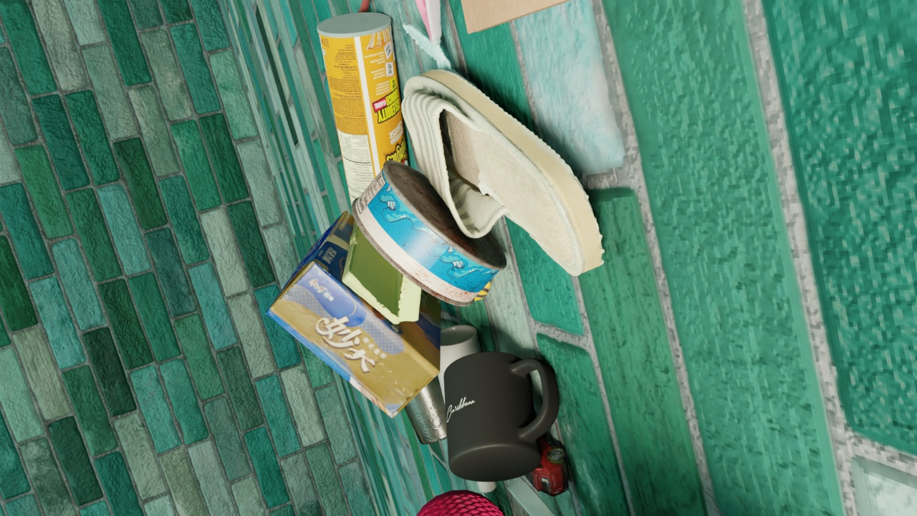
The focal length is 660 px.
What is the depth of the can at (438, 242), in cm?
54.2
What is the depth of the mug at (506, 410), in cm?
56.4
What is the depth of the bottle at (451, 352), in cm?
73.3
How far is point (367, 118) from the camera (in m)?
0.680
